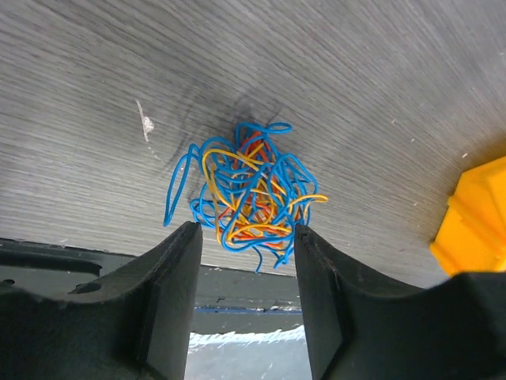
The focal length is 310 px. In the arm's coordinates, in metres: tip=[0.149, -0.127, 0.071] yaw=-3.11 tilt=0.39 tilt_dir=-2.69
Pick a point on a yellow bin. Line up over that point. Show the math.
Yellow bin: at (470, 243)
Spot straight below the gripper: (232, 201)
Offset right in the picture ≈ 0.250 m
Offset up in the picture ≈ -0.135 m
Picture right, in the arm's axes = (cos(yaw), sin(yaw)) = (cos(-3.11), sin(-3.11)) = (-1.000, -0.032)
Picture up, in the arm's axes = (-sin(yaw), cos(yaw)) = (0.032, -1.000)
Move = offset right × picture right + offset up × picture up = 0.250 × (-1.000, -0.032) + (-0.135) × (0.032, -1.000) = (-0.254, 0.127) m
Goal = tip + move = (0.149, -0.127) + (-0.254, 0.127) = (-0.105, 0.000) m
Distance to move = √((-0.254)² + 0.127²) = 0.284 m
Already lined up (within 0.02 m)? 0.284 ≥ 0.02, so no
